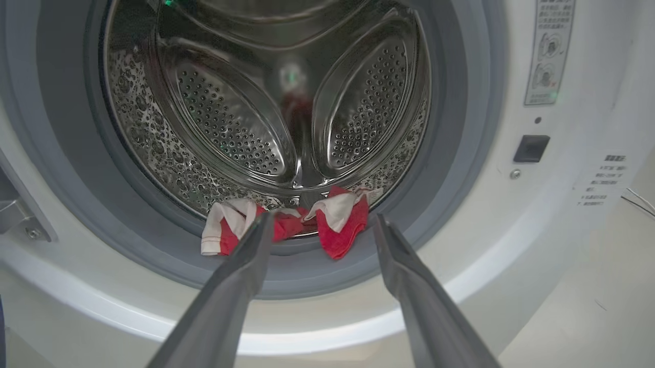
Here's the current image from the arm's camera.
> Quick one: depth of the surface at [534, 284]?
0.226 meters
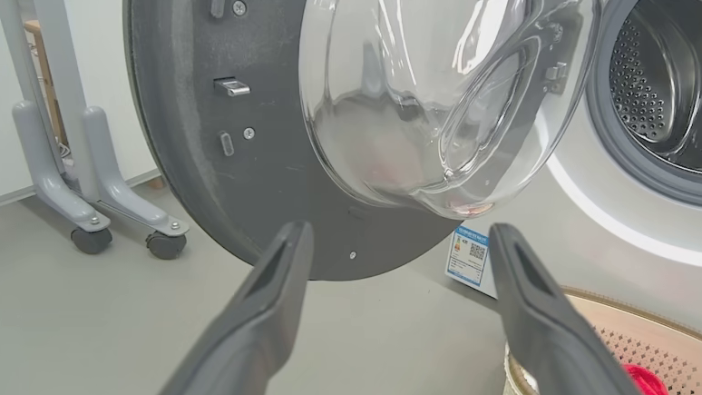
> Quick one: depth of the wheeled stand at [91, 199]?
0.733 meters
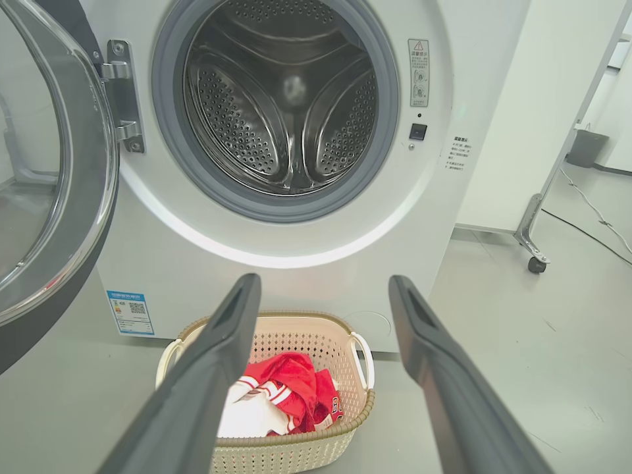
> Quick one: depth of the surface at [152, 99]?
0.440 meters
